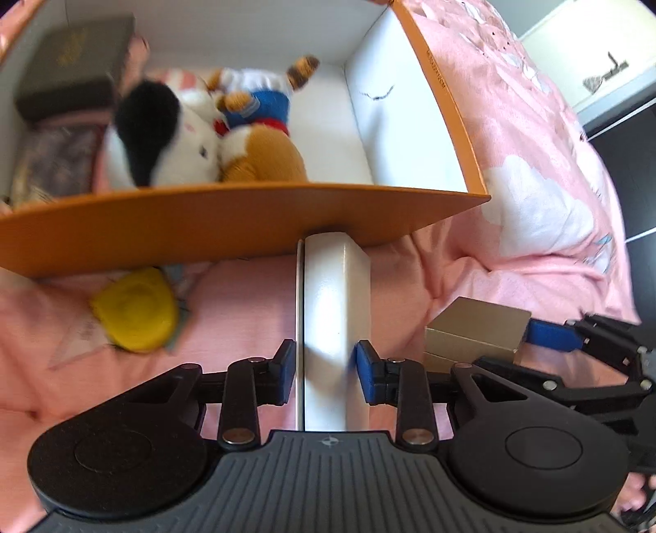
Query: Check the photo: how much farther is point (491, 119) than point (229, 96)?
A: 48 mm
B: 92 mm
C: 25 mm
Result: B
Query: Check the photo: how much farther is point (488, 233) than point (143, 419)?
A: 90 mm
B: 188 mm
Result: B
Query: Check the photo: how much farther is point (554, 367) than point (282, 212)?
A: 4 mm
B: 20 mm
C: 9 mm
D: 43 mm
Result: D
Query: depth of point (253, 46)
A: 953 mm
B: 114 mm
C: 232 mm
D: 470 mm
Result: C
